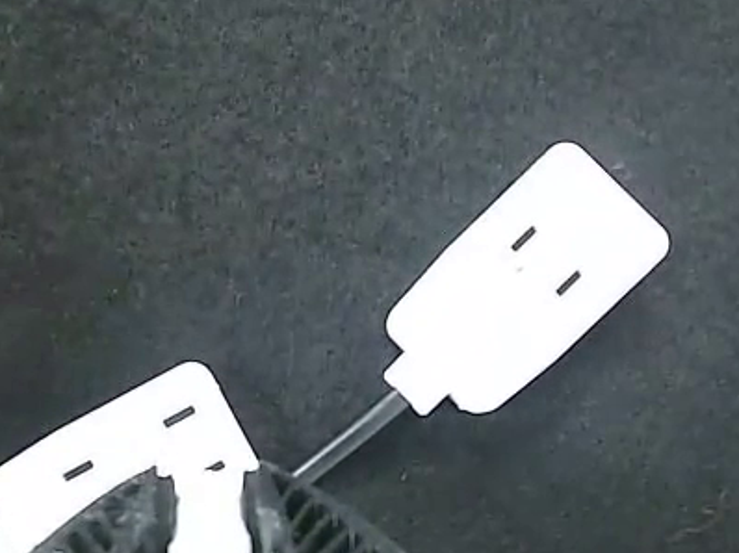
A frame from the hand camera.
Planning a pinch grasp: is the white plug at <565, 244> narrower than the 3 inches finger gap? Yep
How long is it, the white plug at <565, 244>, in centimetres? 5.5
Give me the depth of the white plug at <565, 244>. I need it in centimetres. 15.8
